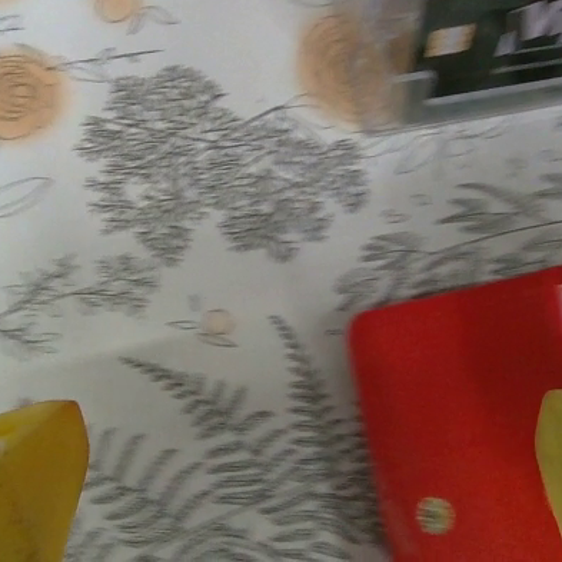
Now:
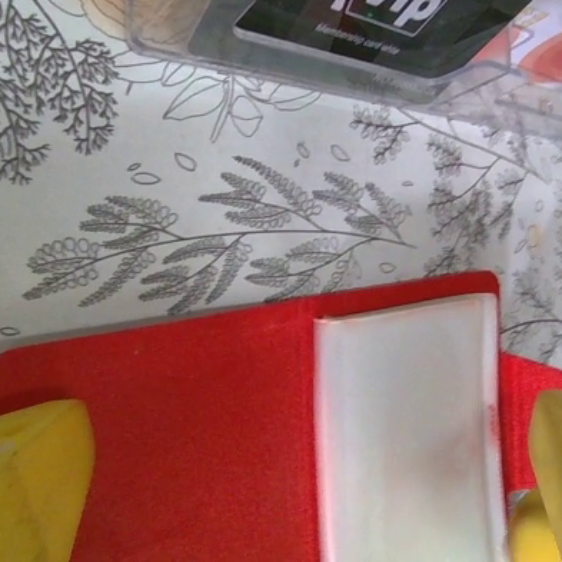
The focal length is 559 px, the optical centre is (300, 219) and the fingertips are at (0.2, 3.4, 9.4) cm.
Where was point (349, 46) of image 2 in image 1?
[532, 72]
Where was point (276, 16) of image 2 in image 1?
[460, 78]
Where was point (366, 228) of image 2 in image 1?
out of view
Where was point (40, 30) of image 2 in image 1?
[309, 145]
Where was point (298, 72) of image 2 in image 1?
[497, 105]
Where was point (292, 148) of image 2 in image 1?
[505, 164]
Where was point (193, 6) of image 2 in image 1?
[395, 99]
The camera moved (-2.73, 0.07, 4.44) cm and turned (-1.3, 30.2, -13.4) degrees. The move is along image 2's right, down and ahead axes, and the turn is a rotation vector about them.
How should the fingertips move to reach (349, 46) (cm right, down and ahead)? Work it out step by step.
In image 1: (532, 72)
Lens distortion: small
With the camera's turn undone = (532, 72) rotated by (1.3, -30.2, 13.4) degrees = (254, 91)
Parallax in x = 254 − 349 = -95 px
Pixels from centre = 254 − 300 = -46 px
Depth = (focal length × move right − pixels from centre × move ahead) ÷ parallax = (559 × (-2.73) − (-46) × 4.44) ÷ (-95) = (-1526.07 − (-204.24)) ÷ (-95) = -1321.83 ÷ (-95) = 13.9 cm
Right of the camera = (x − centre x) × depth ÷ focal length = (349 − 300) × 13.9 ÷ 559 = 1.2 cm
Down from the camera = (y − centre y) × depth ÷ focal length = (46 − 219) × 13.9 ÷ 559 = -4.3 cm
From the fingertips = (right, down, depth) − fingertips = (1.2, -4.3, 13.9) − (0.2, 3.4, 9.4) = (1.0, -7.7, 4.5) cm
Would the fingertips close on that exact spot? no
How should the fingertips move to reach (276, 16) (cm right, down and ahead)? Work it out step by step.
In image 1: (460, 78)
Lens distortion: small
With the camera's turn undone = (460, 78) rotated by (1.3, -30.2, 13.4) degrees = (191, 73)
Parallax in x = 191 − 276 = -85 px
Pixels from centre = 191 − 300 = -109 px
Depth = (focal length × move right − pixels from centre × move ahead) ÷ parallax = (559 × (-2.73) − (-109) × 4.44) ÷ (-85) = (-1526.07 − (-483.96)) ÷ (-85) = -1042.11 ÷ (-85) = 12.3 cm
Right of the camera = (x − centre x) × depth ÷ focal length = (276 − 300) × 12.3 ÷ 559 = -0.5 cm
Down from the camera = (y − centre y) × depth ÷ focal length = (16 − 219) × 12.3 ÷ 559 = -4.5 cm
From the fingertips = (right, down, depth) − fingertips = (-0.5, -4.5, 12.3) − (0.2, 3.4, 9.4) = (-0.7, -7.9, 2.9) cm
Would the fingertips close on that exact spot? no
